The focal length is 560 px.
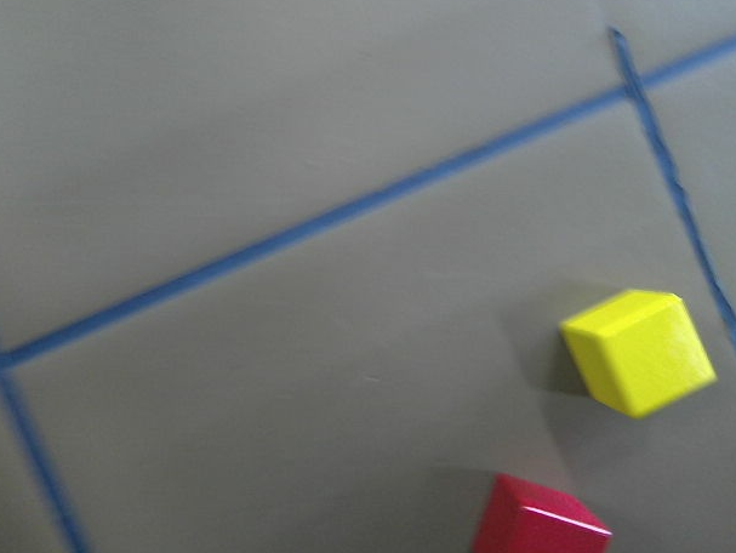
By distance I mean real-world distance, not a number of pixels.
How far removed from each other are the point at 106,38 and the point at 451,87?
0.199 metres

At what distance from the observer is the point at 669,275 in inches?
13.39

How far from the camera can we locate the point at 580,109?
336 millimetres

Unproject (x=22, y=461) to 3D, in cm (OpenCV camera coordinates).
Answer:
(-19.5, 10.4, 31.9)

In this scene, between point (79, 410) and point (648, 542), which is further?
point (648, 542)

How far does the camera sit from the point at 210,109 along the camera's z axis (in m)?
0.324

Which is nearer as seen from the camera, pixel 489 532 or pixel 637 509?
pixel 489 532

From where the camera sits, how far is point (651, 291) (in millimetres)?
339

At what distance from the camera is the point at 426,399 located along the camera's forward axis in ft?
1.090

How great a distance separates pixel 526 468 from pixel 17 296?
0.311m

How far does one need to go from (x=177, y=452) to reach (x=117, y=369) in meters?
0.059

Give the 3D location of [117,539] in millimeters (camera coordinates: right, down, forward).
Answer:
(-143, 150, 322)

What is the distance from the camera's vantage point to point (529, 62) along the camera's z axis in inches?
13.16

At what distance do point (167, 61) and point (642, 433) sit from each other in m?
0.356

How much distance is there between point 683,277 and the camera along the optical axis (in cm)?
34.1

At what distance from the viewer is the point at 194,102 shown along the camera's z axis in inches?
12.72

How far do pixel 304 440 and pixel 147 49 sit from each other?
0.794 feet

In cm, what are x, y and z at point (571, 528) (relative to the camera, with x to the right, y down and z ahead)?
(10.5, 13.0, 29.0)

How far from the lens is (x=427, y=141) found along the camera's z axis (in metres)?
0.331

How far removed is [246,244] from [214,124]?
7.1 cm
